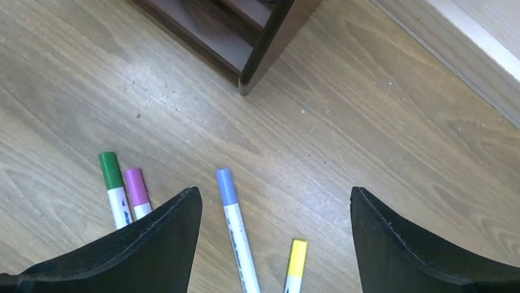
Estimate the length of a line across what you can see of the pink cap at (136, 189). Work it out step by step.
Physical span ≈ 3.0 cm
Endpoints: (130, 168), (141, 204)
Apparent span = √((141 - 130)² + (204 - 168)²) = 38 px
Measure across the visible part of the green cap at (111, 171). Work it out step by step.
Physical span ≈ 2.9 cm
Endpoints: (107, 152), (115, 188)
Apparent span = √((115 - 107)² + (188 - 152)²) = 37 px
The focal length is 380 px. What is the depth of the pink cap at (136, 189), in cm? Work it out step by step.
Distance from the camera = focal length · physical span / apparent span = 380 · 3.0 / 38 = 30.0 cm
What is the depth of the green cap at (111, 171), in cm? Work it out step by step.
Distance from the camera = focal length · physical span / apparent span = 380 · 2.9 / 37 = 29.8 cm
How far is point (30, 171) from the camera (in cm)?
29.9
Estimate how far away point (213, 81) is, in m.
0.327
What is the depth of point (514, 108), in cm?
34.4
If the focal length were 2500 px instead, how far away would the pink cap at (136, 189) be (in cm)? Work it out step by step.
Distance from the camera = focal length · physical span / apparent span = 2500 · 3.0 / 38 = 197.4 cm
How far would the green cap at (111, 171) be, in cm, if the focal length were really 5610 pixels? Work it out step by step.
Distance from the camera = focal length · physical span / apparent span = 5610 · 2.9 / 37 = 439.7 cm
